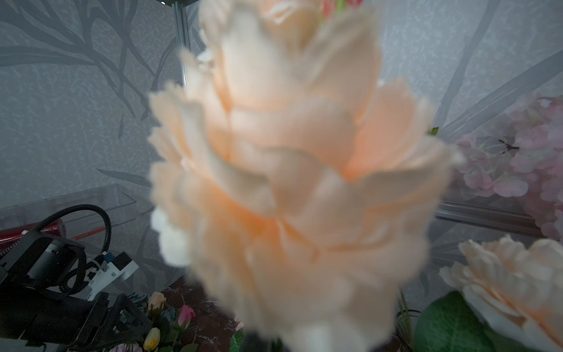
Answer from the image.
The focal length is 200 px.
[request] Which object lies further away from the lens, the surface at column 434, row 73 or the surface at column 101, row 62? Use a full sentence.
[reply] Between the surface at column 434, row 73 and the surface at column 101, row 62, the more distant from the lens is the surface at column 101, row 62.
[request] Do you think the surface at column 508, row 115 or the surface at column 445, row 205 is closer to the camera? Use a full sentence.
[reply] Weighing the surface at column 508, row 115 against the surface at column 445, row 205 for camera distance, the nearer is the surface at column 508, row 115.
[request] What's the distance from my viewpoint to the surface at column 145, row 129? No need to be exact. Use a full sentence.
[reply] The camera sees the surface at column 145, row 129 at a depth of 688 mm.
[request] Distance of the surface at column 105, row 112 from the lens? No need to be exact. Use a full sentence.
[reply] In this image, the depth of the surface at column 105, row 112 is roughly 586 mm.
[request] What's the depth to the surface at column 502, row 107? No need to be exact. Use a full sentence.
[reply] The camera is separated from the surface at column 502, row 107 by 385 mm.
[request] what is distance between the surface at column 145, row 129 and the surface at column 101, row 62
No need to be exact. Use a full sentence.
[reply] The direct distance between the surface at column 145, row 129 and the surface at column 101, row 62 works out to 200 mm.
